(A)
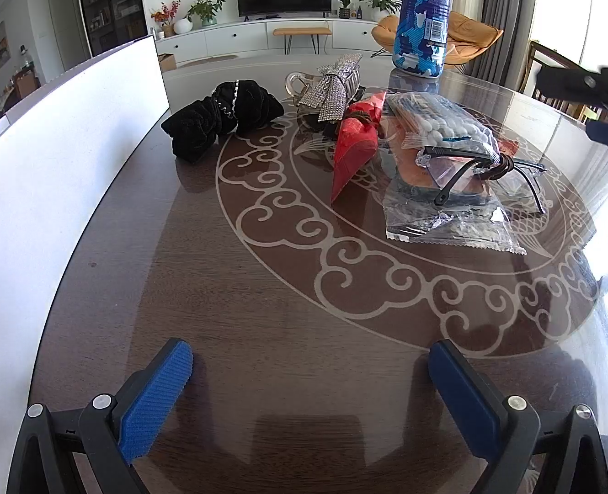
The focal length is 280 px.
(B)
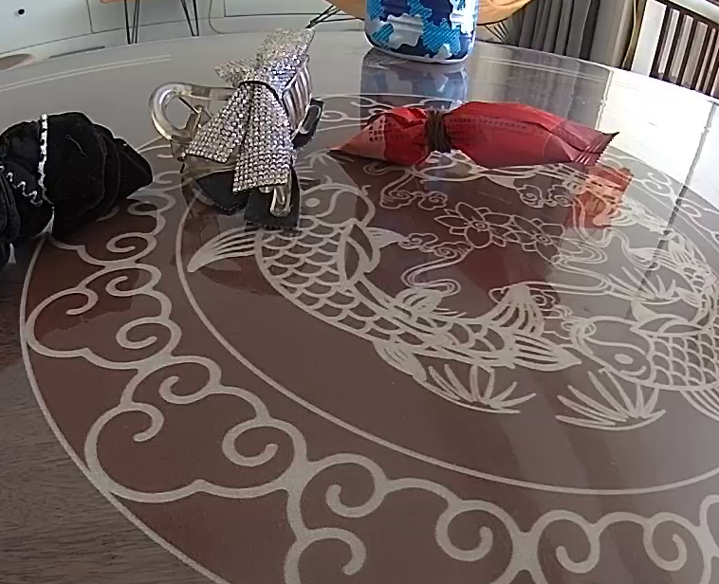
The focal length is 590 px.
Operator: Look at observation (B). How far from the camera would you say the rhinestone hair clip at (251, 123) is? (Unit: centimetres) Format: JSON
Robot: {"result_cm": 20.1}
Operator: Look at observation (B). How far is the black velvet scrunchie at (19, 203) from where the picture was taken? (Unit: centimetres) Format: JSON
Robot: {"result_cm": 17.7}
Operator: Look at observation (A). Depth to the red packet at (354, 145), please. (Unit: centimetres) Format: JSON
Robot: {"result_cm": 15.2}
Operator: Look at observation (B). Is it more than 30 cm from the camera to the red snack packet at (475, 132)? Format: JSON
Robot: {"result": false}
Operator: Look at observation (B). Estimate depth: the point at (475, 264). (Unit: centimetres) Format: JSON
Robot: {"result_cm": 21.3}
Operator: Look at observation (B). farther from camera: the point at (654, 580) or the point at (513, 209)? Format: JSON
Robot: {"result": "point at (513, 209)"}
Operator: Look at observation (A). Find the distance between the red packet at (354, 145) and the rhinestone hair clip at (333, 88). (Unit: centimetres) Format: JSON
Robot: {"result_cm": 7.8}
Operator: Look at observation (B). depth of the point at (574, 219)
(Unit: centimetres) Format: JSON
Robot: {"result_cm": 25.6}
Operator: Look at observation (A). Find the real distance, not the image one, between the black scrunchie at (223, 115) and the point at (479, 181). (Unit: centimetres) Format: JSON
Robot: {"result_cm": 19.7}
